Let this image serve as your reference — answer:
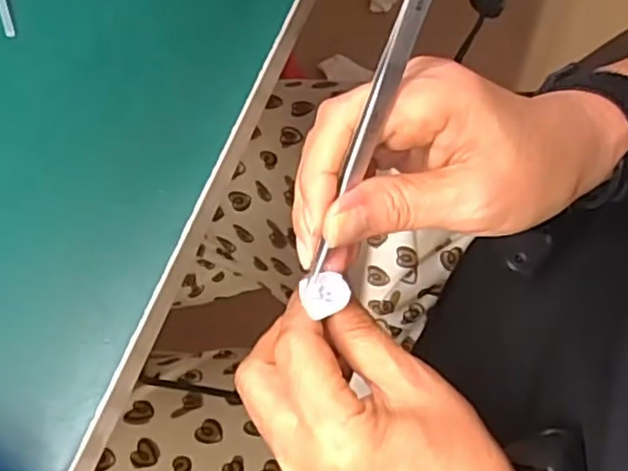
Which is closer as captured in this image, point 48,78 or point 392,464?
point 392,464

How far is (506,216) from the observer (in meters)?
0.249

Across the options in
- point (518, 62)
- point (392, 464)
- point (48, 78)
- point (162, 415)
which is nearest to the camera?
point (392, 464)

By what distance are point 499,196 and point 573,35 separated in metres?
1.004

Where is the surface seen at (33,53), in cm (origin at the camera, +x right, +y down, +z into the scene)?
(-10.9, -7.1, 26.2)

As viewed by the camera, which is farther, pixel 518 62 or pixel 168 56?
pixel 518 62

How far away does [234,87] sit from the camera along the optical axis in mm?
259

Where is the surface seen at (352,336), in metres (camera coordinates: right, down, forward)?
(0.016, 0.041, 0.273)

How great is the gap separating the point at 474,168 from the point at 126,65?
0.460 feet

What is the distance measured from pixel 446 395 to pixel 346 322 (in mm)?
48

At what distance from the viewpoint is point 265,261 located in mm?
527

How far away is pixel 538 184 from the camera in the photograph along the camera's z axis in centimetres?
25.3

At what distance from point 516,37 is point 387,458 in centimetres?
101.4

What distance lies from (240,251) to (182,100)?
0.284m

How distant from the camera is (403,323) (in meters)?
0.438

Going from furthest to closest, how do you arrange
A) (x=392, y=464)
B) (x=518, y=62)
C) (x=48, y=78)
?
(x=518, y=62) > (x=48, y=78) > (x=392, y=464)

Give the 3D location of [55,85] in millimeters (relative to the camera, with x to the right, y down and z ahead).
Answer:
(-99, -58, 258)

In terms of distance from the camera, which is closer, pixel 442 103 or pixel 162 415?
pixel 442 103

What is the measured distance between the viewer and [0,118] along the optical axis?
0.824 feet

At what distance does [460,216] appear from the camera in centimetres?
24.5

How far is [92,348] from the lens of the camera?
22.2 centimetres

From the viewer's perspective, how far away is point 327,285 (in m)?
0.270
